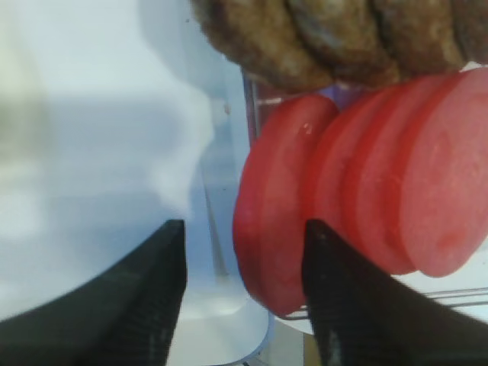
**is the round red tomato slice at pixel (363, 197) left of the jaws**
No

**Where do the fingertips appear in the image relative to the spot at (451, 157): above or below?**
Below

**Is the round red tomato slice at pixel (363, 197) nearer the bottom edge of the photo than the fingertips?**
No

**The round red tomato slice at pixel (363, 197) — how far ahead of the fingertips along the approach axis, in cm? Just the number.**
1.9

